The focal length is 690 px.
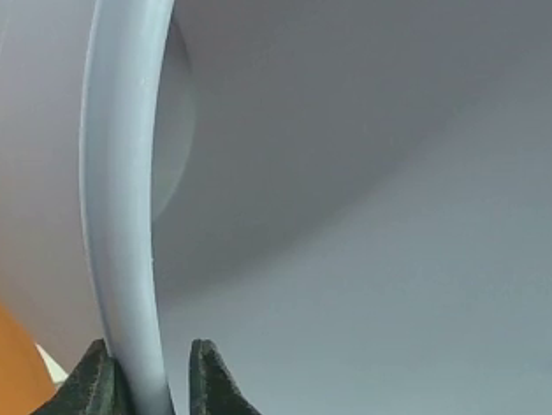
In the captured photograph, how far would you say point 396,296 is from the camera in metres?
0.305

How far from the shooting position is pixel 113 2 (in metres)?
0.116

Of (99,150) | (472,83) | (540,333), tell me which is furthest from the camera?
(472,83)

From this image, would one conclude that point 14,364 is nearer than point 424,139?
No

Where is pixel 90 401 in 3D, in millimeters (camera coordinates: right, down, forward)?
(-28, 29, 100)

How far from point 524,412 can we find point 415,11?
16.3cm

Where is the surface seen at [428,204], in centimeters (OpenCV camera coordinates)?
(6.6, -0.1, 31.7)

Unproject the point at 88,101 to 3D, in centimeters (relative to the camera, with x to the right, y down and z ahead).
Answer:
(-3.3, -1.9, 12.2)

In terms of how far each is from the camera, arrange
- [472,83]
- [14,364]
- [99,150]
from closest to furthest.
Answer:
[99,150] < [472,83] < [14,364]

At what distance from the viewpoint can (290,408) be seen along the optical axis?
269mm

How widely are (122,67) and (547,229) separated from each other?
0.735ft

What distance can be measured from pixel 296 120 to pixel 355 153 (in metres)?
0.031

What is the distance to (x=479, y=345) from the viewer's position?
0.923 ft

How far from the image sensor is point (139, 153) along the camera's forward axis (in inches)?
4.76

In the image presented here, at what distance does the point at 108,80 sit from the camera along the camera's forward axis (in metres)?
0.119

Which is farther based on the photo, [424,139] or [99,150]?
[424,139]

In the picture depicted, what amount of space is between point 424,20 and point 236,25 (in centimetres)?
8.0

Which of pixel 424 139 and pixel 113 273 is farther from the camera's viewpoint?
pixel 424 139

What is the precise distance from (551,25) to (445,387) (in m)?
0.146

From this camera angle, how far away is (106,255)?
0.122 metres

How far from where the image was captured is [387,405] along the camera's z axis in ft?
0.896

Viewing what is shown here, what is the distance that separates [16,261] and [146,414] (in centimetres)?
6.9

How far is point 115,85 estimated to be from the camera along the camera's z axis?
119 millimetres
